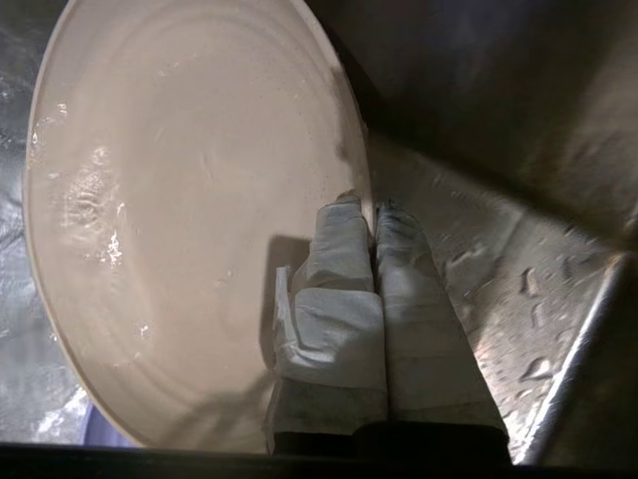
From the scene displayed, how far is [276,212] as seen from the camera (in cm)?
16.0

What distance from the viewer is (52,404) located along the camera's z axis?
0.26 metres

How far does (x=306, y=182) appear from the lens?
0.492 feet

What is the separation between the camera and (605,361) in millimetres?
239

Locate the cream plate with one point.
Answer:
(183, 213)

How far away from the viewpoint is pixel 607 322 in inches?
9.66
